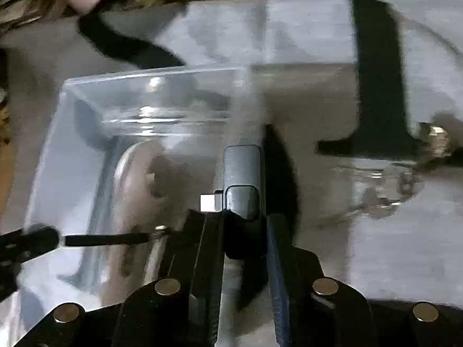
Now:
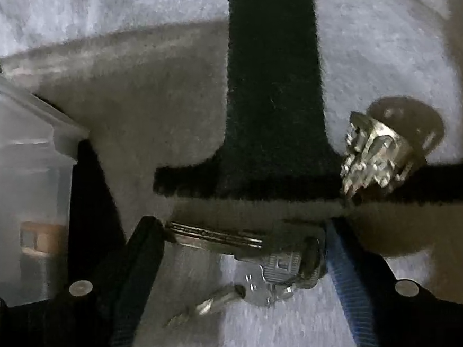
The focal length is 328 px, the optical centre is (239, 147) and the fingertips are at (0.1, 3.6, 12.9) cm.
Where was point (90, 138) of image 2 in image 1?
[272, 123]
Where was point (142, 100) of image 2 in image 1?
[306, 104]
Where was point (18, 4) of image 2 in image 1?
[209, 34]
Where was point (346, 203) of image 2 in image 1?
[420, 163]
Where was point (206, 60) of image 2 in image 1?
[345, 85]
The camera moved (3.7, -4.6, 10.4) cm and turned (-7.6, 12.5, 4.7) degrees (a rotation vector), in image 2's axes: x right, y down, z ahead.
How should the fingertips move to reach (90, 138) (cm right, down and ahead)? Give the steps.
Match in image 1: (272, 123)
Lens distortion: too large to triangulate
Depth by eye ~ 13.5 cm
Right of the camera ~ -6.6 cm
Down from the camera ~ -0.4 cm
From the fingertips = (right, down, depth) - fingertips = (-6.6, -0.4, 13.5) - (0.1, 3.6, 12.9) = (-6.7, -4.0, 0.6) cm
Would closing now pinch that exact spot? no
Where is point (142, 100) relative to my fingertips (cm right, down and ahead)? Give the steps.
Match in image 1: (306, 104)
Lens distortion: too large to triangulate
Depth by eye ~ 13.5 cm
Right of the camera ~ -4.2 cm
Down from the camera ~ -2.0 cm
From the fingertips = (right, down, depth) - fingertips = (-4.2, -2.0, 13.5) - (0.1, 3.6, 12.9) = (-4.3, -5.6, 0.6) cm
Would closing now pinch that exact spot? no
